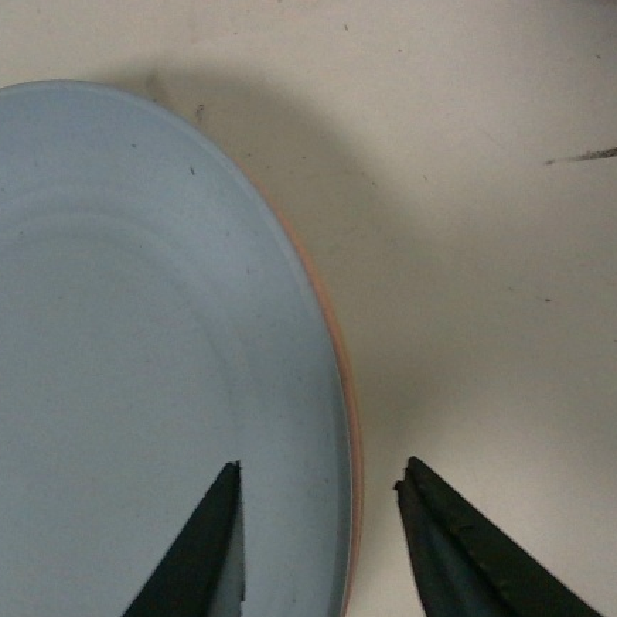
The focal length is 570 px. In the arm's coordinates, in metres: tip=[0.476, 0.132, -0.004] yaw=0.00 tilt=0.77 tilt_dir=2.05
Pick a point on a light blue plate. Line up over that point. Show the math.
Light blue plate: pixel (60, 317)
Spot straight below the gripper: (368, 456)
Offset right in the image ≈ -0.102 m
Offset up in the image ≈ 0.043 m
Image right, in the arm's axes = (cos(yaw), sin(yaw)) = (cos(0.00), sin(0.00)) = (1.000, 0.000)
Image up, in the arm's axes = (-sin(yaw), cos(yaw)) = (0.000, 1.000)
Move = offset right × image right + offset up × image up = -0.102 × (1.000, 0.000) + 0.043 × (0.000, 1.000) = (-0.102, 0.043) m
New position = tip + move = (0.476, 0.132) + (-0.102, 0.043) = (0.374, 0.175) m
Distance to move = √((-0.102)² + 0.043²) = 0.111 m
Lined up already (within 0.02 m)? 0.111 ≥ 0.02, so no
